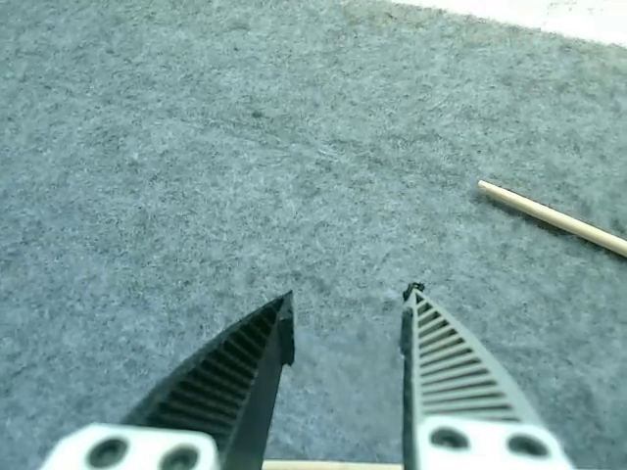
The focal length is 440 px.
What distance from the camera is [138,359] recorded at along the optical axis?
172 mm

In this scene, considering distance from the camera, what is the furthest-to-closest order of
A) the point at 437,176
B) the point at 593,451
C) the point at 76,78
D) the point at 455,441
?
the point at 76,78 > the point at 437,176 > the point at 593,451 > the point at 455,441

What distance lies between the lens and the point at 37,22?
0.261 metres

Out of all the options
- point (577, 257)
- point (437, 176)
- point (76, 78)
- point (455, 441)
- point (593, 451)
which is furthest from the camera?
point (76, 78)

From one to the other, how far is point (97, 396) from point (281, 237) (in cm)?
9.2

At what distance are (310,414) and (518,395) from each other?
3.61 inches

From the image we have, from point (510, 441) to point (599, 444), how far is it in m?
0.105

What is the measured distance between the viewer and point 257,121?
0.215 metres

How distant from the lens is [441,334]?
0.098 m

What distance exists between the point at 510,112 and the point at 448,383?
0.522ft

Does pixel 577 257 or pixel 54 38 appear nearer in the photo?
pixel 577 257

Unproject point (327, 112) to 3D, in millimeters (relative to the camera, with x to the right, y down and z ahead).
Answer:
(7, -59, 213)

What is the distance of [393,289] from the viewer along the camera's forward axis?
6.81 inches

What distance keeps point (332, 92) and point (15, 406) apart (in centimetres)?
19.0

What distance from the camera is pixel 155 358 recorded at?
0.561ft

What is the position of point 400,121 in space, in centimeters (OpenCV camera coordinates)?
(4.1, -5.2, 20.7)

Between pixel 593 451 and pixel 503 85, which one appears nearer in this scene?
pixel 593 451

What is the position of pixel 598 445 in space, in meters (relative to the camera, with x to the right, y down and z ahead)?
(0.093, 0.069, 0.144)

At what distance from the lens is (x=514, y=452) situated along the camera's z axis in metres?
0.067

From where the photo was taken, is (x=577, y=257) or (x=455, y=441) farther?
(x=577, y=257)

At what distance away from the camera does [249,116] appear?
21.7 centimetres

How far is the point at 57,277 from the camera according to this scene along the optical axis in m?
0.190

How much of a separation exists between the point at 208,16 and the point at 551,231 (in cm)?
21.0
